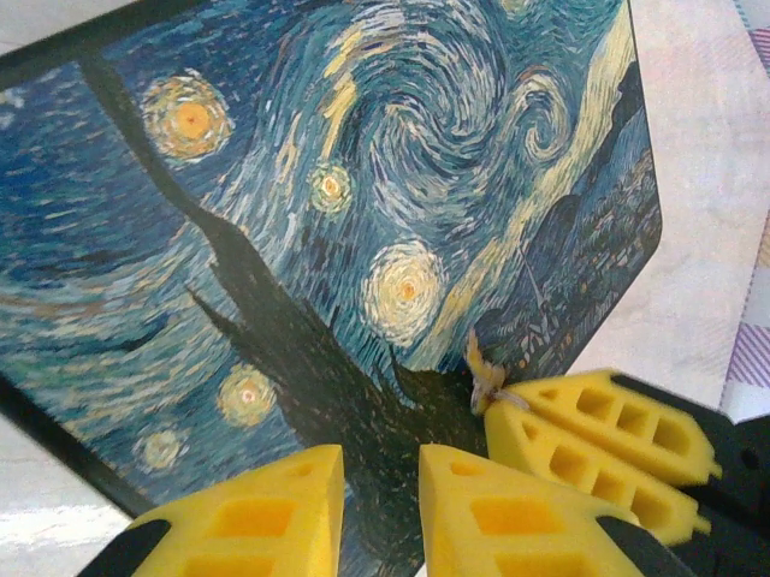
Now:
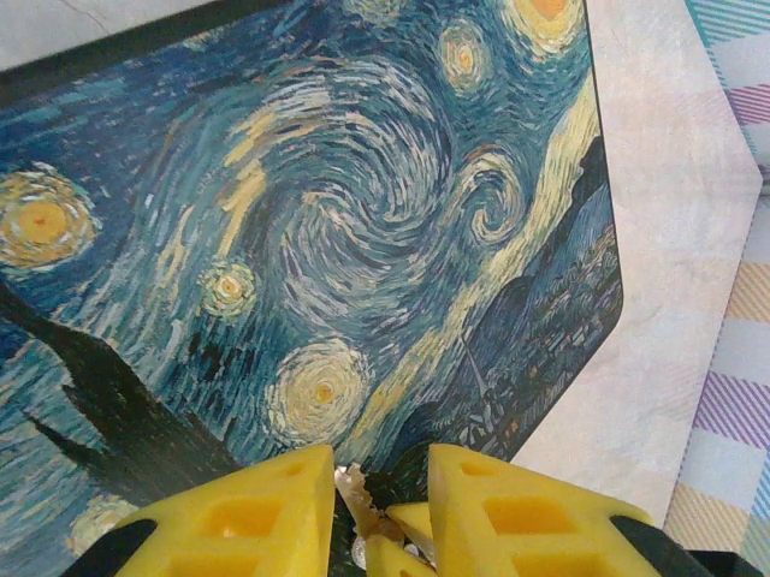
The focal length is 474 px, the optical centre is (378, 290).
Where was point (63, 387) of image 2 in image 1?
[210, 265]
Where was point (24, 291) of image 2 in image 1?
[181, 179]
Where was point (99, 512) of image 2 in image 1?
[239, 379]
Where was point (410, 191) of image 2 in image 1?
[472, 108]
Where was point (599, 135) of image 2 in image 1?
[635, 60]
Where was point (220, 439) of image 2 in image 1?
[327, 324]
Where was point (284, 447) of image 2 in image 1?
[377, 338]
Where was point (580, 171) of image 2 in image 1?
[618, 95]
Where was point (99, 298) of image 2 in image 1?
[234, 189]
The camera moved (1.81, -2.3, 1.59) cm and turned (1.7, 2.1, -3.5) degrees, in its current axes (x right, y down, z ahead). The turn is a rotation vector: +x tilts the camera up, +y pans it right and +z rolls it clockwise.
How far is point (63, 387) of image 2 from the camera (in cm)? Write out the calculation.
Match in image 1: (210, 265)
Lens distortion: small
With the camera's turn undone = (210, 265) rotated by (-1.7, -2.1, 3.5) degrees = (192, 268)
Disparity in x = 192 - 63 = 129 px
Pixels from centre = 192 - 378 = -186 px
Depth = (focal length × move right - pixels from centre × move ahead) / disparity = (474 × 1.81 - (-186) × 1.59) / 129 = (857.94 - (-295.74)) / 129 = 1153.68 / 129 = 8.9 cm
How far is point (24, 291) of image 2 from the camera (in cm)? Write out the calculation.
Match in image 1: (181, 179)
Lens distortion: small
With the camera's turn undone = (181, 179) rotated by (-1.7, -2.1, 3.5) degrees = (169, 180)
Disparity in x = 169 - 24 = 145 px
Pixels from centre = 169 - 378 = -209 px
Depth = (focal length × move right - pixels from centre × move ahead) / disparity = (474 × 1.81 - (-209) × 1.59) / 145 = (857.94 - (-332.31)) / 145 = 1190.25 / 145 = 8.2 cm
